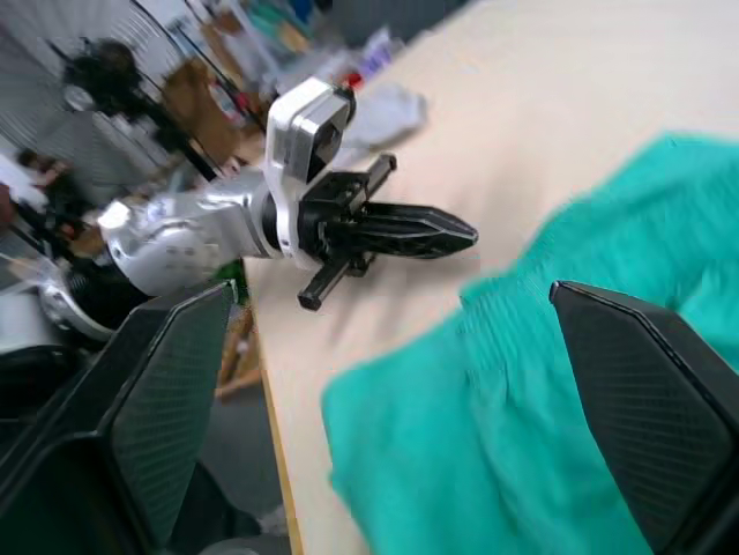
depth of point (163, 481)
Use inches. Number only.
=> 2.6
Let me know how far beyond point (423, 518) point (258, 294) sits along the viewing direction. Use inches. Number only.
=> 9.6
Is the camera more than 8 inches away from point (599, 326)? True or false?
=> False.
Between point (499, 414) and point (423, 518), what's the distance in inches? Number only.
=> 1.8
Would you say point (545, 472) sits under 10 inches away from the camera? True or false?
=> True.
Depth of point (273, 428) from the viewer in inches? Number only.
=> 10.7
